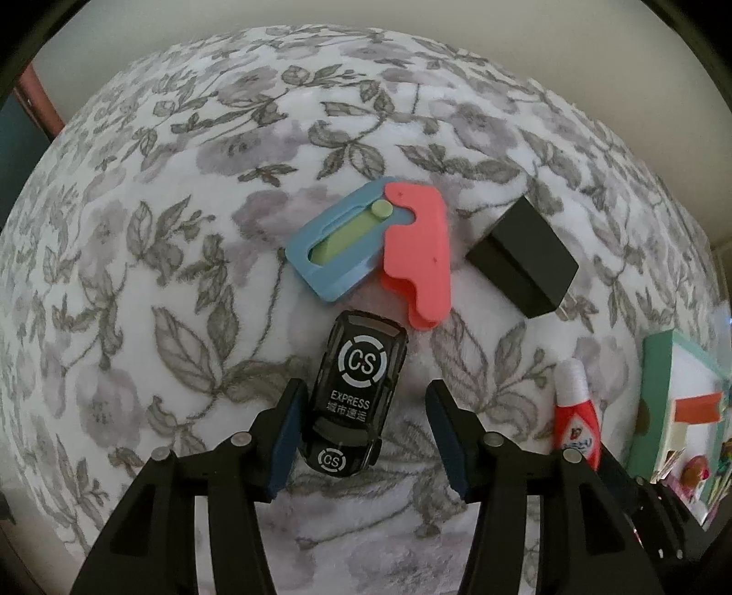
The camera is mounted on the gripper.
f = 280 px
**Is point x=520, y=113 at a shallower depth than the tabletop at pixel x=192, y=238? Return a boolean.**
False

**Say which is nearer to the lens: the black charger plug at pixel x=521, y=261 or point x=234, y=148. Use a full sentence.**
Weighing the black charger plug at pixel x=521, y=261 against point x=234, y=148 for camera distance, the nearer is the black charger plug at pixel x=521, y=261.

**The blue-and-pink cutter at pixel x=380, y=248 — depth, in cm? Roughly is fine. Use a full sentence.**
The blue-and-pink cutter at pixel x=380, y=248 is at a depth of 12 cm.

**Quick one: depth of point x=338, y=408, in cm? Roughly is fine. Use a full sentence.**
The distance from the camera to point x=338, y=408 is 10 cm.

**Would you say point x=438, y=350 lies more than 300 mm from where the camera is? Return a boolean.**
False

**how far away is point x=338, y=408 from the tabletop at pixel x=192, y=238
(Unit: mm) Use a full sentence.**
The Euclidean distance from the tabletop at pixel x=192, y=238 to point x=338, y=408 measures 121 mm.

